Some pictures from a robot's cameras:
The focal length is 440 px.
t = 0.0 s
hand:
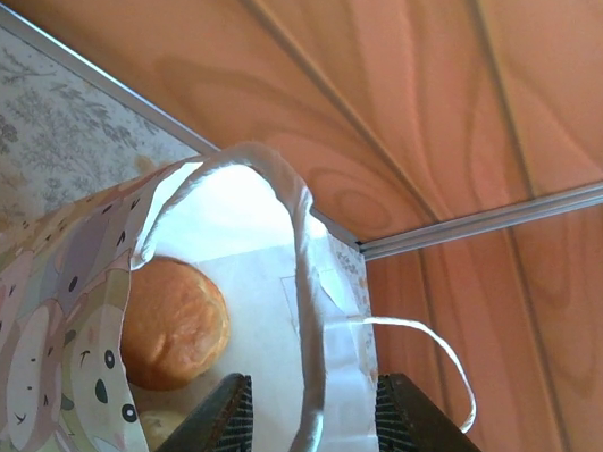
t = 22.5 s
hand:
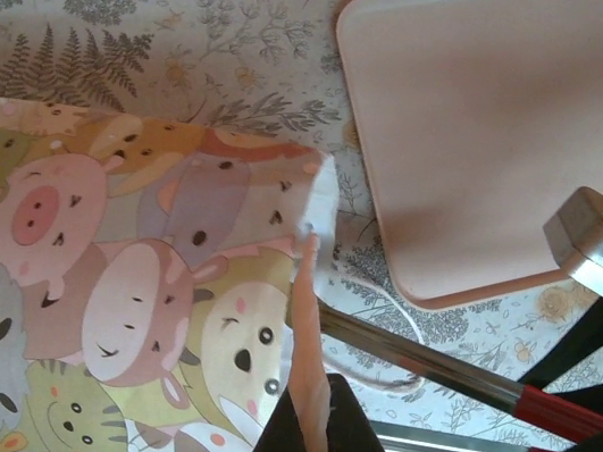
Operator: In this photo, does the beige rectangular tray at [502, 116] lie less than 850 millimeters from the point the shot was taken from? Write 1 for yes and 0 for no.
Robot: 1
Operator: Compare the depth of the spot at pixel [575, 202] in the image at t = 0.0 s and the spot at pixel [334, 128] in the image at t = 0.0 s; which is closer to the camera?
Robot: spot at pixel [334, 128] in the image at t = 0.0 s
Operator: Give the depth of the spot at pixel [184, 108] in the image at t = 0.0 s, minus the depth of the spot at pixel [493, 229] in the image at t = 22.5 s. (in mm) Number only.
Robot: 241
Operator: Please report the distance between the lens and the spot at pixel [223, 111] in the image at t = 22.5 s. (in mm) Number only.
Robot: 366
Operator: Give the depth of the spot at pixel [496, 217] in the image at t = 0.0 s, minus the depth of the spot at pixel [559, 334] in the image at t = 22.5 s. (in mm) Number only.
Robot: 601
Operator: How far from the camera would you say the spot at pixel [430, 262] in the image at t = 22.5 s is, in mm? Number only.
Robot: 363
